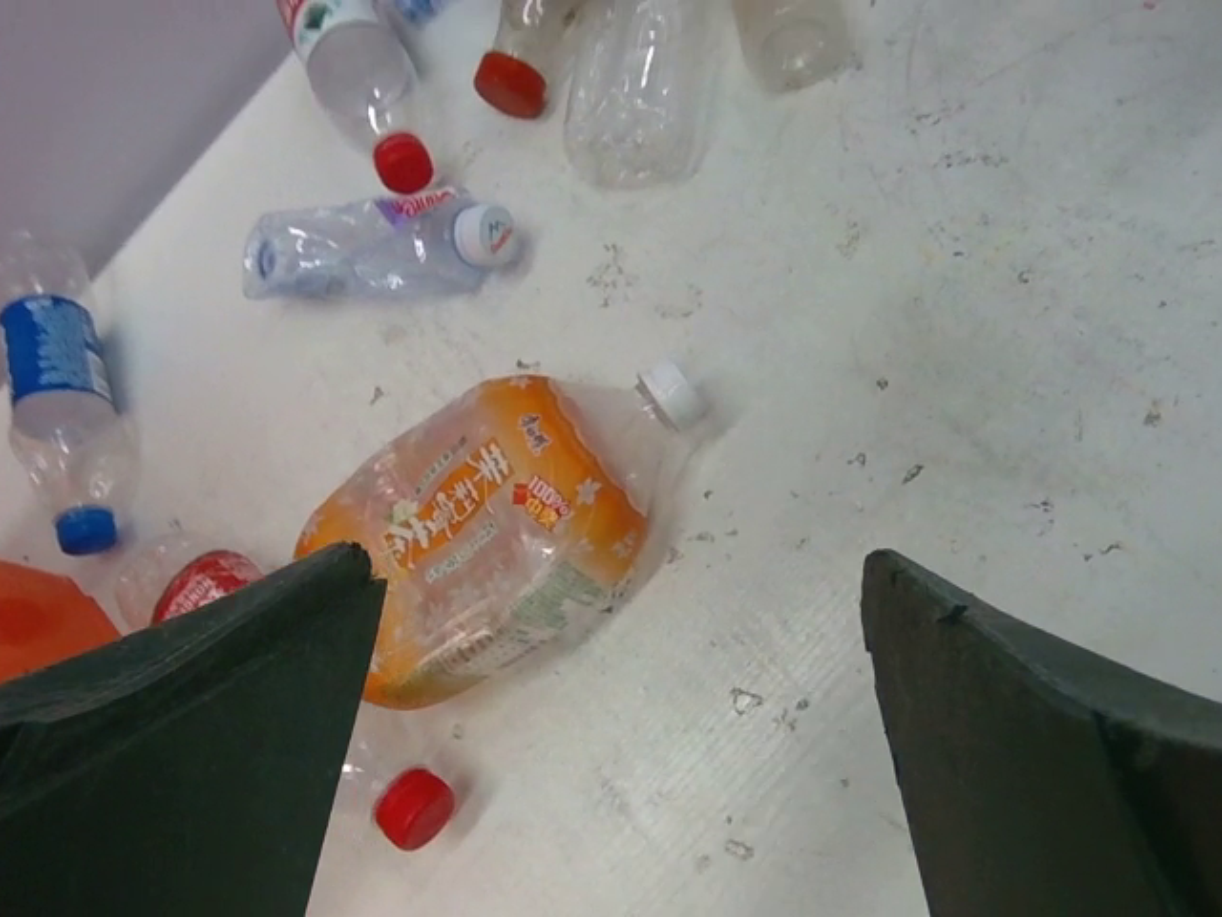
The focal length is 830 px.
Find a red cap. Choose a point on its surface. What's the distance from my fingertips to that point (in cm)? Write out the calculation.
Where the fingertips would meet: pixel (614, 563), depth ≈ 14.9 cm
Red cap: pixel (413, 810), depth ≈ 35.0 cm
Ahead = object depth - fingertip depth = 35.0 - 14.9 = 20.1 cm
Right of the fingertips ≈ -9.2 cm
Down from the fingertips ≈ 12.8 cm
Total distance = sqrt(ahead^2 + right^2 + down^2) = sqrt(20.1^2 + (-9.2)^2 + 12.8^2) = 25.5 cm
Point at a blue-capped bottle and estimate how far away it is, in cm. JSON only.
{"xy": [77, 449], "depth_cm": 51.0}
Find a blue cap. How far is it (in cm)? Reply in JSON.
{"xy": [88, 530], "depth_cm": 48.9}
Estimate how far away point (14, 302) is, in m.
0.525
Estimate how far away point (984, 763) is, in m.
0.093
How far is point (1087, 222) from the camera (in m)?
0.364
